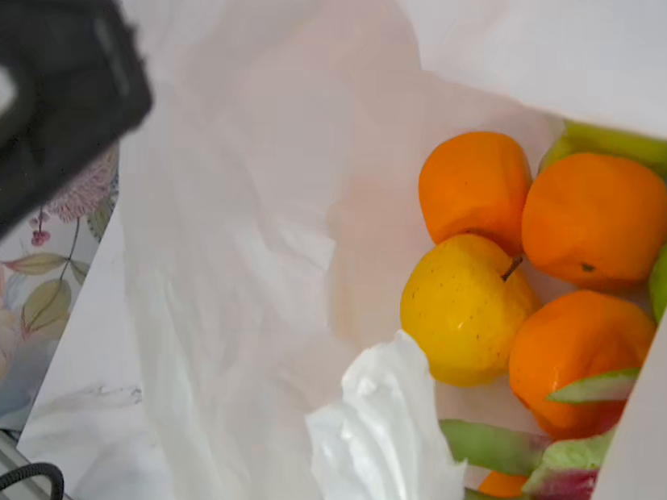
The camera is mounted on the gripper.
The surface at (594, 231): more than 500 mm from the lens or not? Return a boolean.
False

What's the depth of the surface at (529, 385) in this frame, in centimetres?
Around 23.6 cm.

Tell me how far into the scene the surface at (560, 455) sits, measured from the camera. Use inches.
Around 7.4 in.

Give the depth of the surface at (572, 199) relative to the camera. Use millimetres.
Around 255 mm.

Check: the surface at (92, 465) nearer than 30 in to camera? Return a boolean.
True

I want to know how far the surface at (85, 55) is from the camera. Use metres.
Around 0.079 m.

